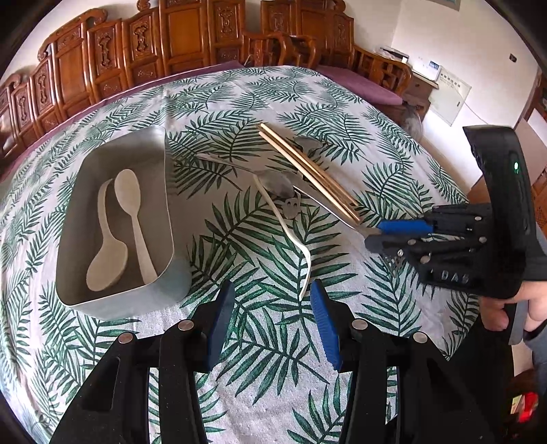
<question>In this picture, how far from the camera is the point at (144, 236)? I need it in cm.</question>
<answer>~18.3 cm</answer>
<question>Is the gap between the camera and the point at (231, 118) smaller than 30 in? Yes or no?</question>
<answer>yes</answer>
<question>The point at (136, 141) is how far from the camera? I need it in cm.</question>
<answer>~21.0 cm</answer>
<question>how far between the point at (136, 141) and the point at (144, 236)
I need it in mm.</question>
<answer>~132 mm</answer>
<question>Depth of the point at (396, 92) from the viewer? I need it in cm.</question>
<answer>~90.8 cm</answer>
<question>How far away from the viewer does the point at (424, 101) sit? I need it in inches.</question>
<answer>~42.2 in</answer>
